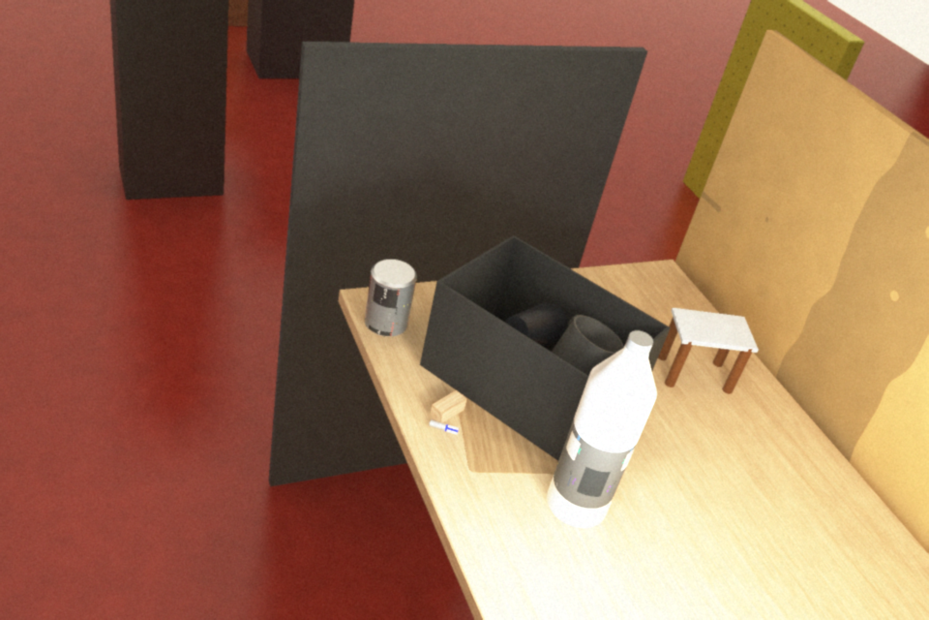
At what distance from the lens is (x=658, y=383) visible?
5.141ft

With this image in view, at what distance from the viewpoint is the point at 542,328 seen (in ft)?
4.64

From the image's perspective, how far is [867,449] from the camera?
148.6cm

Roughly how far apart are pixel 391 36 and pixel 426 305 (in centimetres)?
337.9

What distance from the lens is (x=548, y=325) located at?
142.7 centimetres

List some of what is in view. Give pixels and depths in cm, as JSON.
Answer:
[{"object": "block", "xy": [448, 407], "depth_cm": 139.4}, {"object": "can", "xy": [390, 297], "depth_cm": 147.7}]

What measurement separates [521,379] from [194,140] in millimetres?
2145

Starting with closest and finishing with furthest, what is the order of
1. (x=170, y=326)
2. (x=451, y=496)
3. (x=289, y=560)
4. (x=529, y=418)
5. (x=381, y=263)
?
(x=451, y=496), (x=529, y=418), (x=381, y=263), (x=289, y=560), (x=170, y=326)

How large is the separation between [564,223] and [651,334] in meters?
0.75

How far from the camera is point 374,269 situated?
1485mm

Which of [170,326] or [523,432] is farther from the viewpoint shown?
[170,326]

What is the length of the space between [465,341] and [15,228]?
7.030 ft

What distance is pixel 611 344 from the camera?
1.43 metres

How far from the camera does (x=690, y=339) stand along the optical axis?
150.4 centimetres

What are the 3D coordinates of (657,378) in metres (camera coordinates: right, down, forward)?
(0.328, 0.116, 1.576)

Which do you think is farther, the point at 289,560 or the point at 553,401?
the point at 289,560

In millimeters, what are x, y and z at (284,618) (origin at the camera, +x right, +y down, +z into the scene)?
(-400, 687, 2069)

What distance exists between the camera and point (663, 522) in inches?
52.23
